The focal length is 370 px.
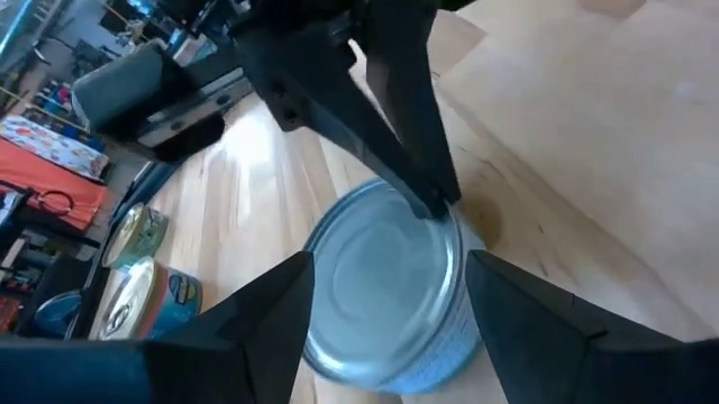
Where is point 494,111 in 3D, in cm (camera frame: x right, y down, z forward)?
(6.7, -4.7, 18.2)

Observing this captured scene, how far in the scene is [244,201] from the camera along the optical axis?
0.332m

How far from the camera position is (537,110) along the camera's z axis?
0.166 m

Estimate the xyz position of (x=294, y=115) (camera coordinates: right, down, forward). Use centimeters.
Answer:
(-2.7, -3.6, 14.5)

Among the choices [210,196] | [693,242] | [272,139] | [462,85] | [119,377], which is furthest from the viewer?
[210,196]

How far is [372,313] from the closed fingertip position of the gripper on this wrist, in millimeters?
44

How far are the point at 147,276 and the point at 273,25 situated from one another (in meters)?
0.235

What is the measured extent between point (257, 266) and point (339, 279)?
0.118 metres

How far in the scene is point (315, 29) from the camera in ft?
0.416

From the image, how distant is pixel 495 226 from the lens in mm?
153

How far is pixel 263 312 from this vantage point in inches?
2.64

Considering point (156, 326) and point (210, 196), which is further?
point (210, 196)

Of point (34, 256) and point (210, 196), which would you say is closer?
point (210, 196)

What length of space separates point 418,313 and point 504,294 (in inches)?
2.10

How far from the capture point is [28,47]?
13.762 feet

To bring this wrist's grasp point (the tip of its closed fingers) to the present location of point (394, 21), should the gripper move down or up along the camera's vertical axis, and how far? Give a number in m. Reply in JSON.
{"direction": "up", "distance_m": 0.085}

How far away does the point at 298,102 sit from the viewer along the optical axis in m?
0.136

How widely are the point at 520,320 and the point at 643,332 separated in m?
0.022

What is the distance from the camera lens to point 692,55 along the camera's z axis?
0.132 meters

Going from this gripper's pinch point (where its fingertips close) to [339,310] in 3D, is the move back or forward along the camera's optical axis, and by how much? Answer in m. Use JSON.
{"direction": "forward", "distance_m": 0.048}

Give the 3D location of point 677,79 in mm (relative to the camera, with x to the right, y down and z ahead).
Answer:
(115, -46, 131)

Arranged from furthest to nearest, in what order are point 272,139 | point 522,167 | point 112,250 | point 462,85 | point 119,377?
1. point 112,250
2. point 272,139
3. point 462,85
4. point 522,167
5. point 119,377

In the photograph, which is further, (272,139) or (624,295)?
(272,139)

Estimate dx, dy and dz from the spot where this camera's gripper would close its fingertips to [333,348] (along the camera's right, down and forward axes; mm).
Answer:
(-22, 40, 39)

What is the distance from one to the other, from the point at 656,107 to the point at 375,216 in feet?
0.380

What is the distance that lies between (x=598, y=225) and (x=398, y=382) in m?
0.089

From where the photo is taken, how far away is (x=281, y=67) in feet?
0.409
